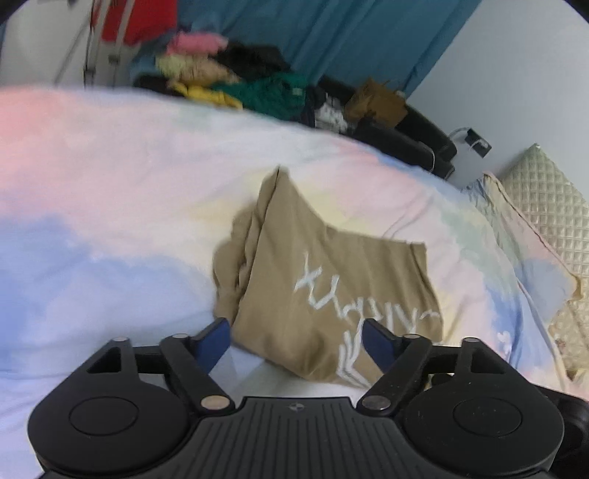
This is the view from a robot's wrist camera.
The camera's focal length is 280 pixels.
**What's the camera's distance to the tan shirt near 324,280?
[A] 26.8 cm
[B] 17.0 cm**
A

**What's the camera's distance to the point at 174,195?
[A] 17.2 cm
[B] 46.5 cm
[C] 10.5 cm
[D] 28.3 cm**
D

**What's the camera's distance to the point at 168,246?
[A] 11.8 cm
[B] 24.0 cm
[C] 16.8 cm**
B

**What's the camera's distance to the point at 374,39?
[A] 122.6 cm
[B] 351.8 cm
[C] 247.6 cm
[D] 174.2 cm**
A

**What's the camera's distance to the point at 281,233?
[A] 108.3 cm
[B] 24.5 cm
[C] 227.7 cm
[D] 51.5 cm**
B

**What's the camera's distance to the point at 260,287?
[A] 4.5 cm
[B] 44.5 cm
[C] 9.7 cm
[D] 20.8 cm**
D

